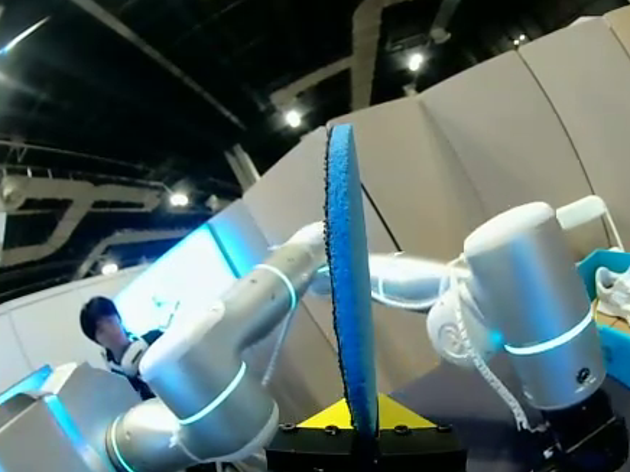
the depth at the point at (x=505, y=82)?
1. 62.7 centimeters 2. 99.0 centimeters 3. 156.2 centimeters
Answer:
3
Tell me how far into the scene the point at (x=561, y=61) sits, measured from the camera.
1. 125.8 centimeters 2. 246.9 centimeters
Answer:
1
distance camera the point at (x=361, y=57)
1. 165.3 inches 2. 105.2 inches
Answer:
1
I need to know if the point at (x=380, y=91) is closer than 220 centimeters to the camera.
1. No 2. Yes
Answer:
1
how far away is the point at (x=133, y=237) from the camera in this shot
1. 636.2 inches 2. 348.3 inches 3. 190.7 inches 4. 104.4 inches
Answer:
3
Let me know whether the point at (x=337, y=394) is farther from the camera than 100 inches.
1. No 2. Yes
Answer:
1
